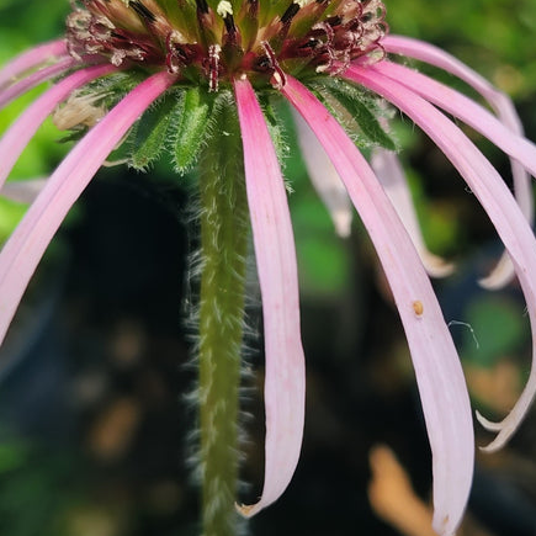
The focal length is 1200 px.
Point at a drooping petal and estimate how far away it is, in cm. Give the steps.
Pixel: (413, 313)
Endpoints: (291, 78), (461, 516)
Span in pixels = √((461 - 291)² + (516 - 78)²) = 470 px
Real span ≈ 3.6 cm
Depth = focal length · real span / span in pixels = 1200 · 3.6 / 470 = 9.2 cm
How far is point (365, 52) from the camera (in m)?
0.113
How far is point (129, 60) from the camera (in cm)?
11.2
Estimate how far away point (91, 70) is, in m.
0.112
